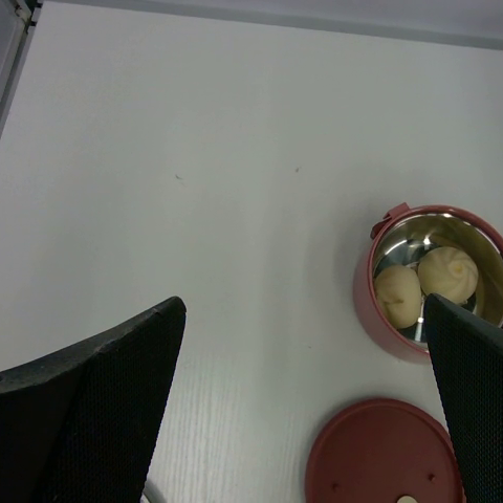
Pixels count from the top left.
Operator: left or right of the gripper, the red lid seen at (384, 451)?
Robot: right
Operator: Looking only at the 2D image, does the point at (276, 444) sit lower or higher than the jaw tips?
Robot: lower
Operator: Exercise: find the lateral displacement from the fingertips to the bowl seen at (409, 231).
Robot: 10.5 cm to the right
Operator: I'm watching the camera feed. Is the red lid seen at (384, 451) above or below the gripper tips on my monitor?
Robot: below
